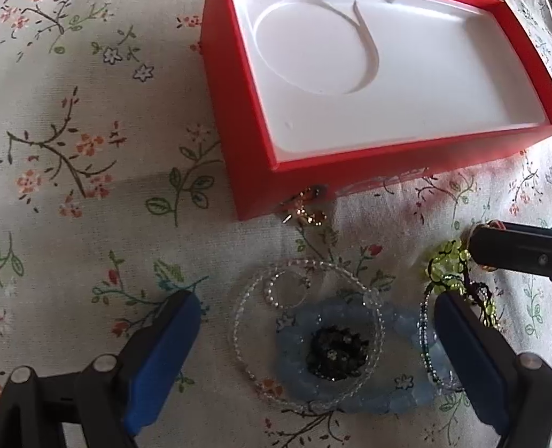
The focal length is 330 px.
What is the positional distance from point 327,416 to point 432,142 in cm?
11.5

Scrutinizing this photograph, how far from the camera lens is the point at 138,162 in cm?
12.0

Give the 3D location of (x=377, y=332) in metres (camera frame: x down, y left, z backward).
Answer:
(0.047, -0.043, -0.132)

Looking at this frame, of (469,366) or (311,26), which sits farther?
(311,26)

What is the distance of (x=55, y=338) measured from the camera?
100mm

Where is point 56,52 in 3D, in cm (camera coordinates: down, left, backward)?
(-7.6, 10.5, -11.1)

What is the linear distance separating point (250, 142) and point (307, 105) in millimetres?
31

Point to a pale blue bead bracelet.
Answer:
(358, 401)

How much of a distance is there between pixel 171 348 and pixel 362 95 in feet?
0.352

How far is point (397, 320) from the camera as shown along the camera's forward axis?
133mm

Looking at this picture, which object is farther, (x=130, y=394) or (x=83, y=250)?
(x=83, y=250)

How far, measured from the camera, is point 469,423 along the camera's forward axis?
125 mm

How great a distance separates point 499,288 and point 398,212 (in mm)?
83

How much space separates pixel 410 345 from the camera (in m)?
0.131

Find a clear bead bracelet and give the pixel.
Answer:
[249,308]

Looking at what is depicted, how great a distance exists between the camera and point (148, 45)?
0.128 m

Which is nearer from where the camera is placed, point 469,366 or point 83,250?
point 469,366

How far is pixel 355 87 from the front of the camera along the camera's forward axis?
0.112m

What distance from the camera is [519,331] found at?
0.484ft

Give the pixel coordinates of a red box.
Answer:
(243,149)

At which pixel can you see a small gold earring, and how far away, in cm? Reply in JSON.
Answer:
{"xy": [305, 213], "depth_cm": 13.7}
